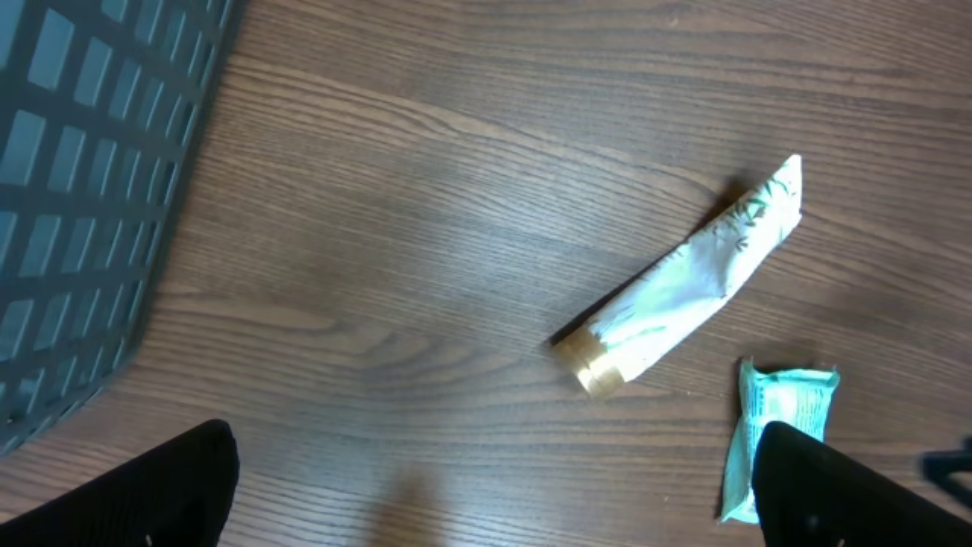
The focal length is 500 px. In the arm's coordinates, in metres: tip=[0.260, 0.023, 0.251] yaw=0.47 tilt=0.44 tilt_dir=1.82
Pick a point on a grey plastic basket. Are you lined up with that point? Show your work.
Grey plastic basket: at (113, 63)
Where the gripper would land: (448, 312)
Gap right in the image ≈ -0.153 m
Gap up in the image ≈ 0.121 m
Image right, in the arm's axes = (cos(yaw), sin(yaw)) = (cos(0.47), sin(0.47)) = (0.892, 0.453)
Image up, in the arm's axes = (-sin(yaw), cos(yaw)) = (-0.453, 0.892)
Move = gap right * image right + gap up * image up = -0.153 * (0.892, 0.453) + 0.121 * (-0.453, 0.892) = (-0.191, 0.039) m
New position = tip + move = (0.260, 0.023) + (-0.191, 0.039) = (0.069, 0.062) m
Distance to move = sqrt((-0.191)^2 + 0.039^2) = 0.195 m
Lined up (within 0.02 m)? 0.195 >= 0.02, so no
